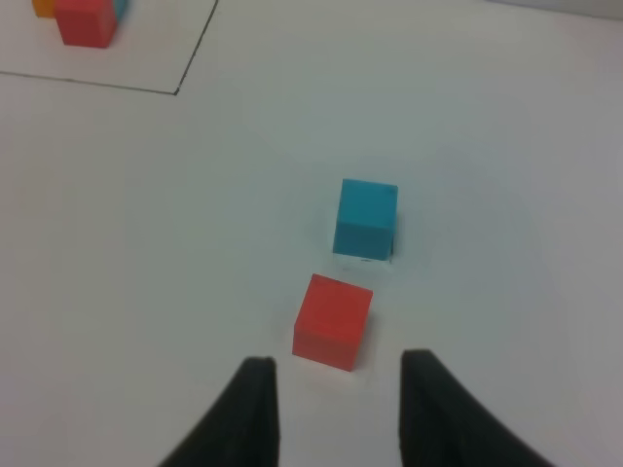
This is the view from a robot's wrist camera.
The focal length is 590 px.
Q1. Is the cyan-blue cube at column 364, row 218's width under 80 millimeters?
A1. yes

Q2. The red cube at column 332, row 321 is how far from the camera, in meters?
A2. 0.363 meters

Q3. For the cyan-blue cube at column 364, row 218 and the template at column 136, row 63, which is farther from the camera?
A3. the template

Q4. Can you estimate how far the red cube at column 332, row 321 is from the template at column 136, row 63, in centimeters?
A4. 33.3 centimeters

